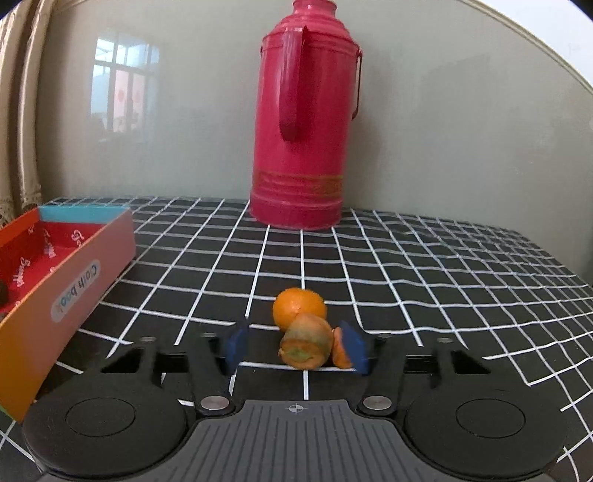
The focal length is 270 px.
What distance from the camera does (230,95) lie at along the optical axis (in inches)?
16.83

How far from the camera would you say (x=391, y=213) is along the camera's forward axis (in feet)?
1.642

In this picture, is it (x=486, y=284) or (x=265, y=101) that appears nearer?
(x=486, y=284)

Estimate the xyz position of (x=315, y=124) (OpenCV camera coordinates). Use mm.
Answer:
(24, -169, 325)

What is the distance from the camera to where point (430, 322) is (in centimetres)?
22.3

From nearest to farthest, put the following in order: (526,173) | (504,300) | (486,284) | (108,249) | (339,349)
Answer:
(339,349)
(108,249)
(504,300)
(486,284)
(526,173)

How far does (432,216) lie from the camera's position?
52.9 cm

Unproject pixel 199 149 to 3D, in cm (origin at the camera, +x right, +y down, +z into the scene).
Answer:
(-17.9, -19.9, 46.6)

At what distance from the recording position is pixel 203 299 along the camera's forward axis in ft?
0.745

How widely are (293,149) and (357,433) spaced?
341mm

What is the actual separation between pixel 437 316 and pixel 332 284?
0.108 meters

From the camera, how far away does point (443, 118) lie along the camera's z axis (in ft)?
1.453

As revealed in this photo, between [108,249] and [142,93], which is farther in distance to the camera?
[142,93]

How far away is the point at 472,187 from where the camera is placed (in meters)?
0.501

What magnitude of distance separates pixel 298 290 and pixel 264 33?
46.7cm

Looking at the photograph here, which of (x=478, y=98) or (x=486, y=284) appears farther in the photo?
(x=478, y=98)

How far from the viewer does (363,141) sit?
1.533ft

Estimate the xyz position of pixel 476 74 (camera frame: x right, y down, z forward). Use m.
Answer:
(0.378, -0.382, 0.394)

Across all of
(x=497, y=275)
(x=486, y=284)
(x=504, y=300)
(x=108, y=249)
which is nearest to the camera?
(x=108, y=249)

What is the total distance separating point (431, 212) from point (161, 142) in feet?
1.843

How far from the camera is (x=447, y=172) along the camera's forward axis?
1.606 feet

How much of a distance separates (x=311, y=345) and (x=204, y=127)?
0.449m

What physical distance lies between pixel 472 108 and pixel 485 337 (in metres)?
0.483
